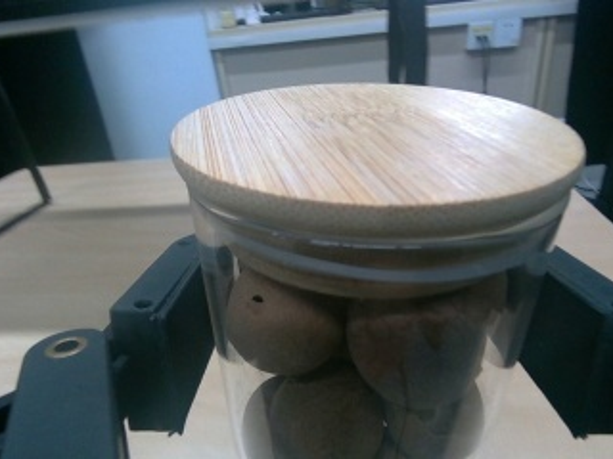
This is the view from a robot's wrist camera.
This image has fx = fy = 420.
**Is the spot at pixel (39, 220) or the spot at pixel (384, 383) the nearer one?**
spot at pixel (384, 383)

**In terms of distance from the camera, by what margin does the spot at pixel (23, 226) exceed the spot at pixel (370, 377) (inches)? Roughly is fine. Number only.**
16

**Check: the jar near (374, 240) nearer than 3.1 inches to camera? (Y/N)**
Y

